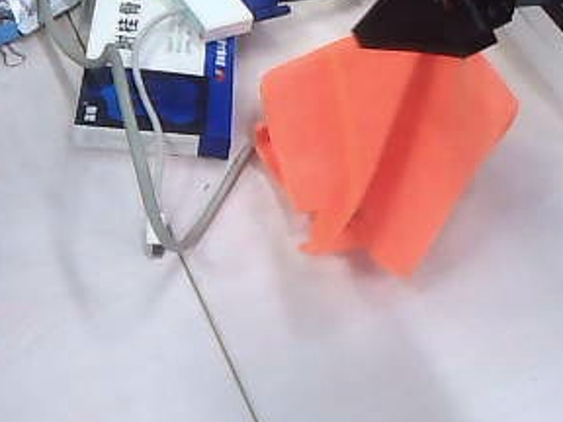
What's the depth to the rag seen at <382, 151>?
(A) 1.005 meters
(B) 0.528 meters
B
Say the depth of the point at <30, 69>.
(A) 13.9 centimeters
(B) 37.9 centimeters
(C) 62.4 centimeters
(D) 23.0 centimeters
C
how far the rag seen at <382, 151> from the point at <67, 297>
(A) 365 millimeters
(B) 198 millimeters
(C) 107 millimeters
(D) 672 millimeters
B
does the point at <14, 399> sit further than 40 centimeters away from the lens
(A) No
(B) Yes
B
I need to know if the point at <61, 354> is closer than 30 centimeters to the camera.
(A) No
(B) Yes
A
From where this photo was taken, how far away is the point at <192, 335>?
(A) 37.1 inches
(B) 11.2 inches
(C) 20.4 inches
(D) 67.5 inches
C
